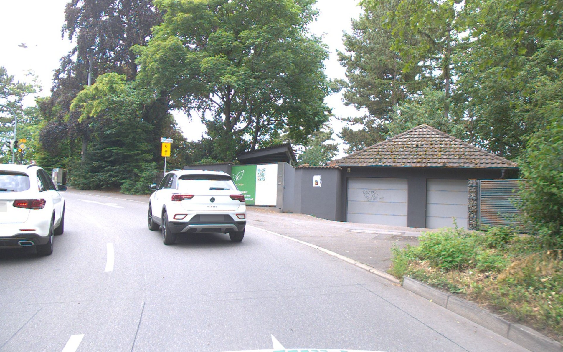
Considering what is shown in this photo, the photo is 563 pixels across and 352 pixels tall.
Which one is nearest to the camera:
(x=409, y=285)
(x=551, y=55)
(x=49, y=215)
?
(x=409, y=285)

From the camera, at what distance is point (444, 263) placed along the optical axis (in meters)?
6.55

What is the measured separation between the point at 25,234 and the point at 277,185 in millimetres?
15037

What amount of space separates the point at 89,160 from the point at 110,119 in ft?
10.8

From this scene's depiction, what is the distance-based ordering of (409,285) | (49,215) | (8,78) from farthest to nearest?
(8,78), (49,215), (409,285)

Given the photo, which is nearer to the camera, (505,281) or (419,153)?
(505,281)

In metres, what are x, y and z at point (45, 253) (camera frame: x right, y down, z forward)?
(-4.04, 1.27, 8.19)

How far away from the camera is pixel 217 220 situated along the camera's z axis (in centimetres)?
955

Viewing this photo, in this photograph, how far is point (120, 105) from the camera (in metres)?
29.2

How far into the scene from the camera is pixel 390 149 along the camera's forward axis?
20534 mm

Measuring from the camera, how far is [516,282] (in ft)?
17.3

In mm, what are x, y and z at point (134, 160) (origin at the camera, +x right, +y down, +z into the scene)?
(-9396, -952, 30519)

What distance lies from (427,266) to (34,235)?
619 centimetres

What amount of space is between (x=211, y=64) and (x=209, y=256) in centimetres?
1410

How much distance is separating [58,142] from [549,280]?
32814mm

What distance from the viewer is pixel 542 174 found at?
665 centimetres

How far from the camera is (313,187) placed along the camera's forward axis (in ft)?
64.2

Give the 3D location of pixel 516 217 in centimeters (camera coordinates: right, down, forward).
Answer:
(400, 68, 808)

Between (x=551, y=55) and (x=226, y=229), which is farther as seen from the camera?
(x=551, y=55)

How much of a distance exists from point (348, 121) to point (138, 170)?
14243mm

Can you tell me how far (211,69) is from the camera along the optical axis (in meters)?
21.7

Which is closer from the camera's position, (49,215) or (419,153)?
(49,215)

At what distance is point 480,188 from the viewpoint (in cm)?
1805
